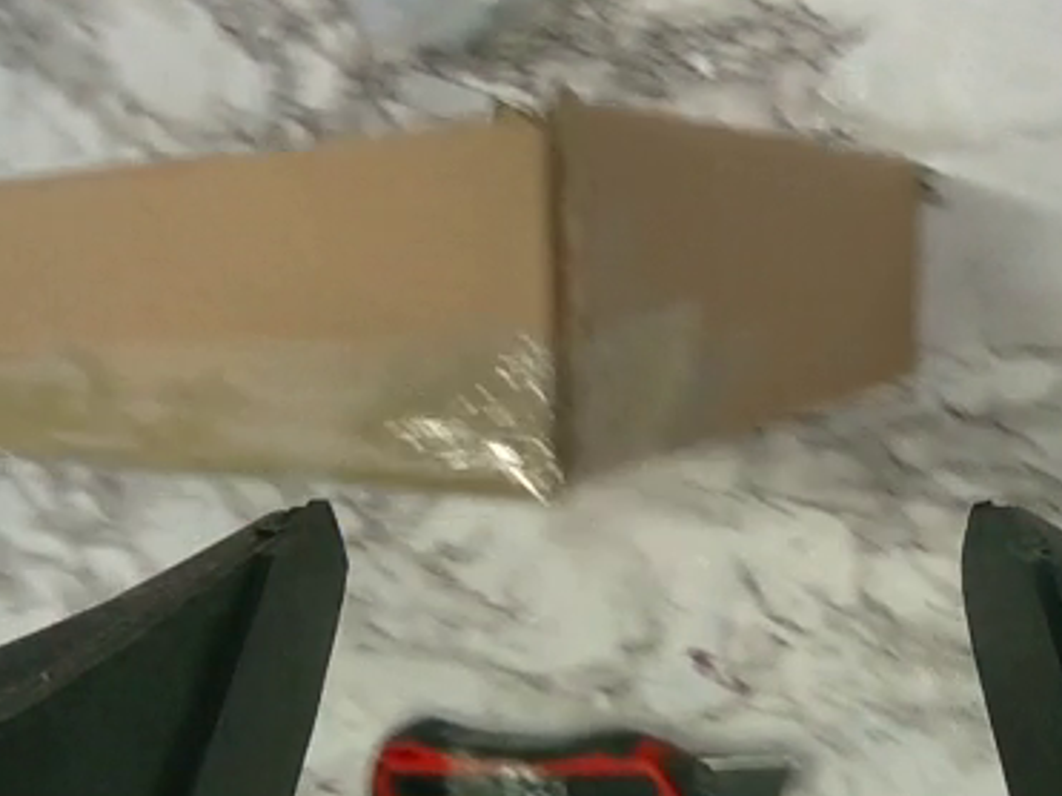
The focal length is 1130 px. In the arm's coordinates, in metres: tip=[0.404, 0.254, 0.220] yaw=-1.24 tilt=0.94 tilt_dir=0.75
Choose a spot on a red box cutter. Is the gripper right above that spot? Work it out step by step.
Red box cutter: at (442, 774)
Going straight down, the gripper lands at: (1015, 430)
Gap right in the picture: about -0.209 m
Gap up in the picture: about -0.133 m
Picture right, in the arm's axes = (cos(yaw), sin(yaw)) = (cos(-1.24), sin(-1.24)) = (0.325, -0.946)
Picture up, in the arm's axes = (-sin(yaw), cos(yaw)) = (0.946, 0.325)
Move = gap right * picture right + gap up * picture up = -0.209 * (0.325, -0.946) + (-0.133) * (0.946, 0.325) = (-0.194, 0.154) m
New position = tip + move = (0.404, 0.254) + (-0.194, 0.154) = (0.210, 0.408) m
Distance to move = sqrt((-0.194)^2 + 0.154^2) = 0.248 m
Lined up (within 0.02 m)? 0.248 >= 0.02, so no
